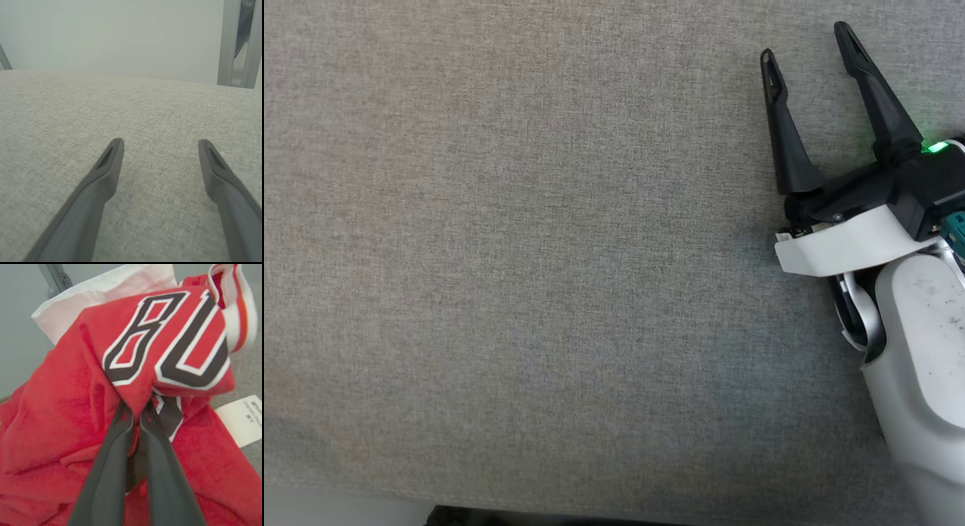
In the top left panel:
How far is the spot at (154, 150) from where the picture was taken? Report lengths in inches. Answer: About 4.9 inches.
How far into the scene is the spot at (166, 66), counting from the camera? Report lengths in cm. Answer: 54.5 centimetres, roughly.
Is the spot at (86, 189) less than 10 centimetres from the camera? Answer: Yes
